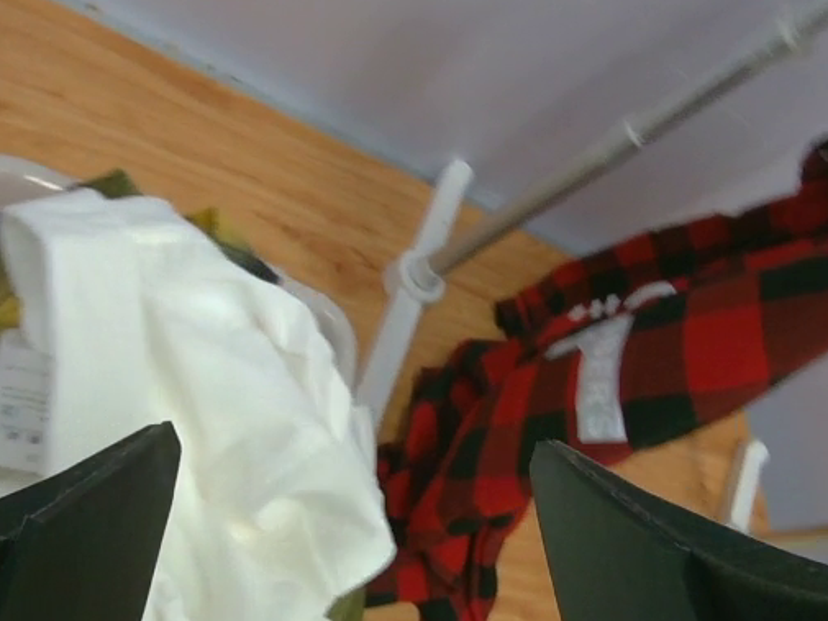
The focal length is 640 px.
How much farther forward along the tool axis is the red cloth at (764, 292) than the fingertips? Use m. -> 0.137
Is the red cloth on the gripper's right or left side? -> right
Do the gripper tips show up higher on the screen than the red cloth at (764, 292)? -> no
